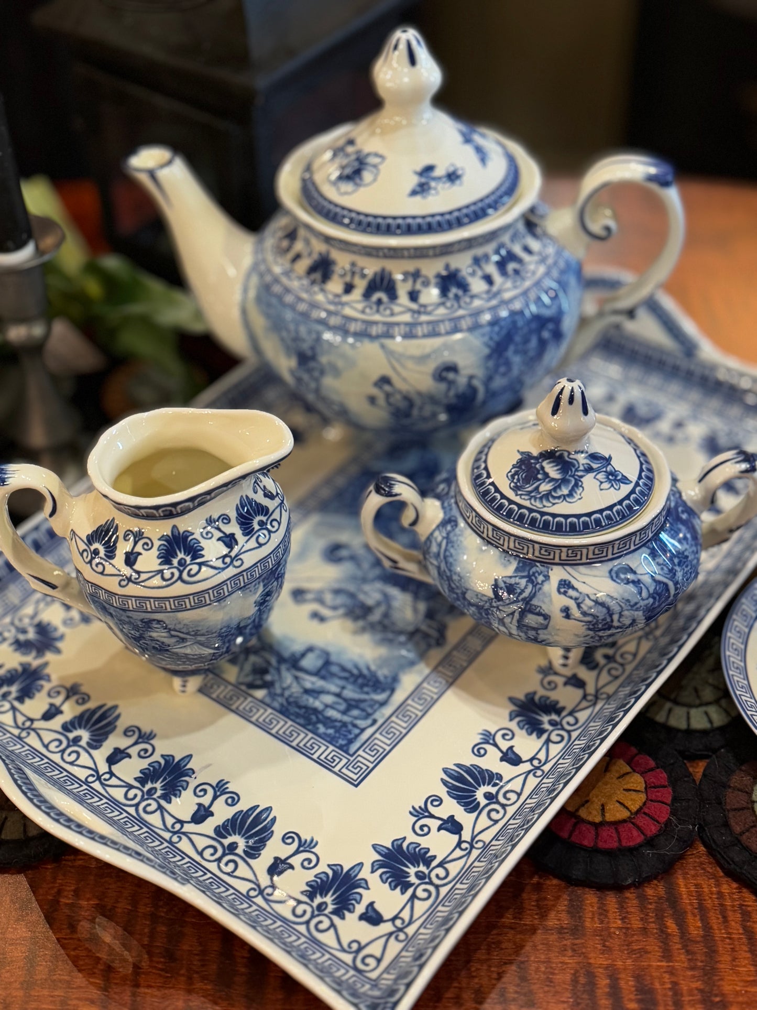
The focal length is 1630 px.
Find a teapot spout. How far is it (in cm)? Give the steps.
Position in the image: (199, 239)
Edges: (154, 144), (247, 355)
Size in pixels = √((247 - 154)² + (355 - 144)²) = 231 px
True size ≈ 10.4 cm
Depth = focal length · true size / size in pixels = 1630 · 10.4 / 231 = 73.4 cm
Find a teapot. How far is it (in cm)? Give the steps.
Position in the image: (404, 259)
Edges: (182, 259), (674, 259)
Size in pixels = 674 - 182 = 492 px
True size ≈ 20.8 cm
Depth = focal length · true size / size in pixels = 1630 · 20.8 / 492 = 68.9 cm
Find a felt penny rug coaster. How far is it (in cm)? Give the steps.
Position in the image: (624, 818)
Edges: (559, 877), (684, 761)
Size in pixels = √((684 - 559)² + (877 - 761)²) = 171 px
True size ≈ 6.5 cm
Depth = focal length · true size / size in pixels = 1630 · 6.5 / 171 = 62.0 cm
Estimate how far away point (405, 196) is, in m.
0.67
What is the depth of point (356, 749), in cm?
64.2
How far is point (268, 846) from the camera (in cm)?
61.1
